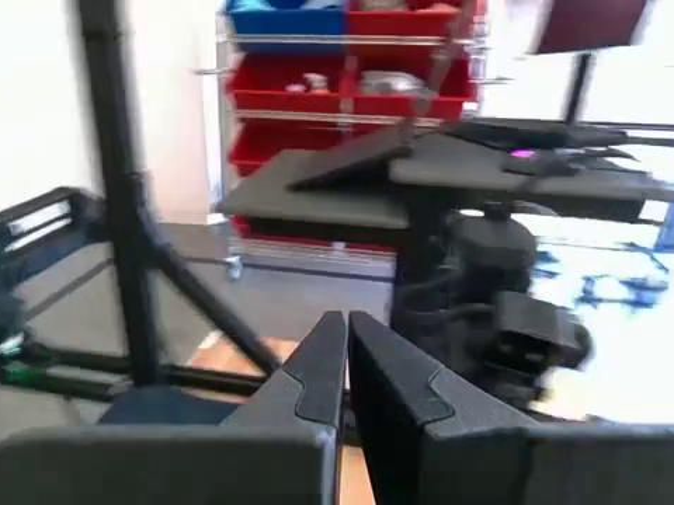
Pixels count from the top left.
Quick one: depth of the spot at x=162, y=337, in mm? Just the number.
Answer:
508
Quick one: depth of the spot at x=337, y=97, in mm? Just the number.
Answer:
2630
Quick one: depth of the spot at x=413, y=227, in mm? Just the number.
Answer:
799
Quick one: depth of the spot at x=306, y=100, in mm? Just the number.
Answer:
2677
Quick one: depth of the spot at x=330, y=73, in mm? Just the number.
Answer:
2737
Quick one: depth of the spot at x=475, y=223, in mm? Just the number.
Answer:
381
